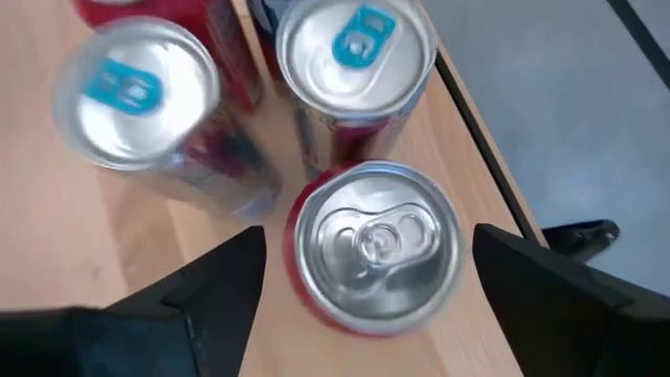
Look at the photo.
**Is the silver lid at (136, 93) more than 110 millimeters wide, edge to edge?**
No

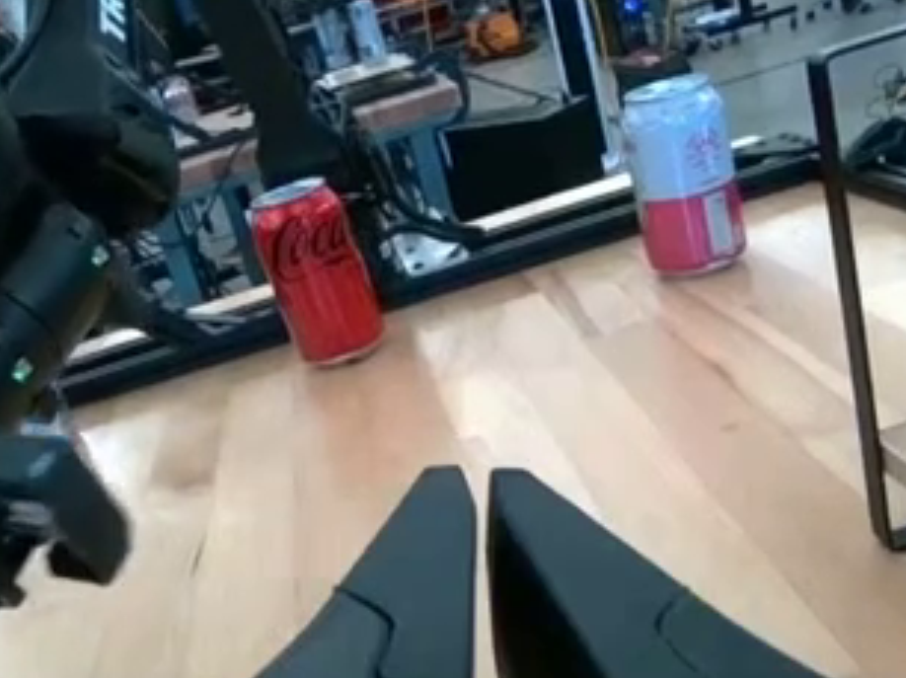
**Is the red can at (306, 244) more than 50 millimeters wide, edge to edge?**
Yes

